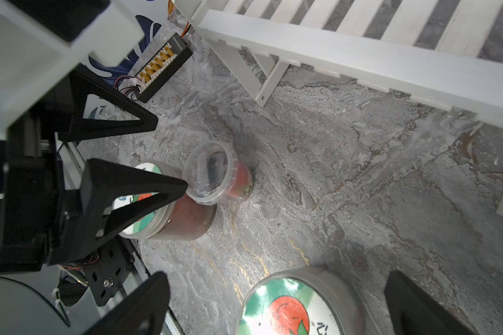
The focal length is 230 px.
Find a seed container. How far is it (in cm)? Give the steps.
Pixel: (212, 172)
Edges: (214, 140), (220, 202)
Span in the image = √((220 − 214)² + (202 − 140)²) = 62 px
Actual span ≈ 6.8 cm
Distance = focal length × actual span ÷ span in the image = 230 × 6.8 ÷ 62 = 25.2 cm
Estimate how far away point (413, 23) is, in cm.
13.6
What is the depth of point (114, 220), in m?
0.172
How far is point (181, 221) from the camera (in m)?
0.260
